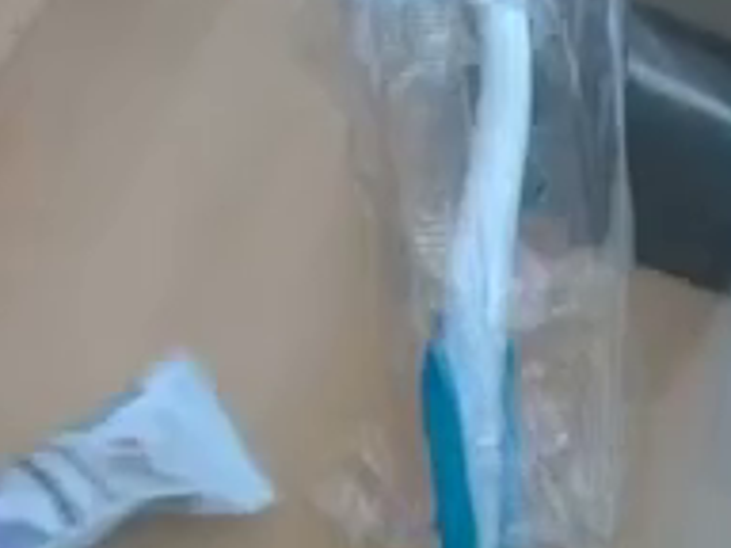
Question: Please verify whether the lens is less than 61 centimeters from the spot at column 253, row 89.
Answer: Yes

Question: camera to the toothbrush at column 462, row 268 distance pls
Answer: 11 centimeters

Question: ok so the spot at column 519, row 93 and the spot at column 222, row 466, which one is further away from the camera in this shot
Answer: The spot at column 222, row 466

